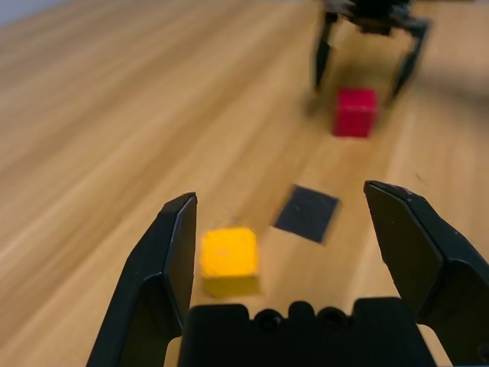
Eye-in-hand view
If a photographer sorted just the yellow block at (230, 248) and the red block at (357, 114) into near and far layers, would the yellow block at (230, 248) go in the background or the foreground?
The foreground.

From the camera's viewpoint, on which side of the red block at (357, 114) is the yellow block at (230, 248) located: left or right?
Left.

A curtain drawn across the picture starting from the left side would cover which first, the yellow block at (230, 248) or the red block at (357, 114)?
The yellow block.

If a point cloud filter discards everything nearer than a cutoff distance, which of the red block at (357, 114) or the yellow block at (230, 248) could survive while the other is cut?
The red block.

